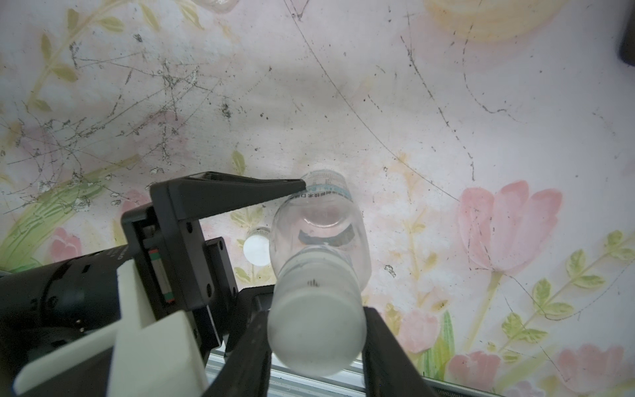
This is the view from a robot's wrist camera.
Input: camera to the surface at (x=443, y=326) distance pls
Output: 28.0 cm
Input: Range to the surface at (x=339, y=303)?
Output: 8.1 cm
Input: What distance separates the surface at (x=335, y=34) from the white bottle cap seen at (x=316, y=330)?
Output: 23.2 cm
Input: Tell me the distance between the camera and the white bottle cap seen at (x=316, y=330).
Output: 8.4 cm
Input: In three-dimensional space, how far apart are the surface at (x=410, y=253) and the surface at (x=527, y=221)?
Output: 12.5 cm
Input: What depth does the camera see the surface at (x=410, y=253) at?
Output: 26.1 cm
